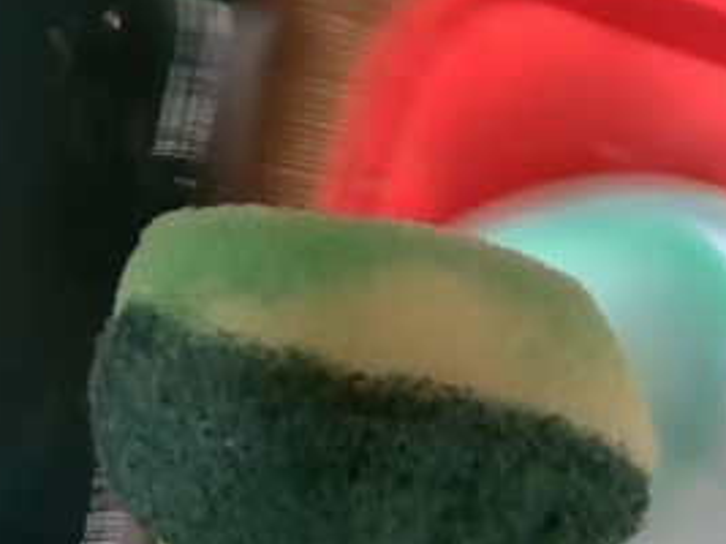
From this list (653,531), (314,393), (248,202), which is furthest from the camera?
(653,531)

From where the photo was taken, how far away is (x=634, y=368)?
0.851 ft

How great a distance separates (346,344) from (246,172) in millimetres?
153

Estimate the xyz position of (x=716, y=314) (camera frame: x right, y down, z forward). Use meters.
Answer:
(0.101, 0.012, 0.261)

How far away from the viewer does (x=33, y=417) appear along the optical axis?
0.222 metres

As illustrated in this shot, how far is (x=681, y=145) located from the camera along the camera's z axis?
248mm

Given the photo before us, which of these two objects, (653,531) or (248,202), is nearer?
(248,202)

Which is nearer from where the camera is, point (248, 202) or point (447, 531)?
point (447, 531)

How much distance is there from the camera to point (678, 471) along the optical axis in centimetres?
27.2

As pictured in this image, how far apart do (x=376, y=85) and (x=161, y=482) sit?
0.497 feet

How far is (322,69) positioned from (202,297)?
0.505 ft

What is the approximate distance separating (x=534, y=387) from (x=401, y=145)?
0.154m

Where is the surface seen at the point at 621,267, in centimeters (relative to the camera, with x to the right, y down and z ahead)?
(7.1, -0.1, 25.0)

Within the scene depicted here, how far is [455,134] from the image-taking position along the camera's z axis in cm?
23.2

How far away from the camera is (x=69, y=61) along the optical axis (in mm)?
206

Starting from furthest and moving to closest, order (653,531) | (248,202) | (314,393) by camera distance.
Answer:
(653,531), (248,202), (314,393)

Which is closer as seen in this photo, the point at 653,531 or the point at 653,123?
the point at 653,123

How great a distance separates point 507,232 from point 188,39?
0.096 m

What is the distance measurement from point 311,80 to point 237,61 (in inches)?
0.75

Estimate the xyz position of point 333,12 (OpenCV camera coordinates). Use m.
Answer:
(-0.008, -0.064, 0.221)

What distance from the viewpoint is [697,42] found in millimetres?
239

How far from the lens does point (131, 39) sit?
0.208 meters

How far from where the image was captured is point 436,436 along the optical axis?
0.076 metres
